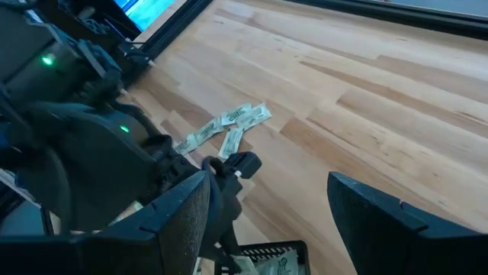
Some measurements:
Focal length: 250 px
- In 3D, how far are the fingertips from the black gridded tray at (261, 251)?
(A) 8.7 inches
(B) 16.5 inches
(C) 31.1 inches
(D) 58.8 inches
- A
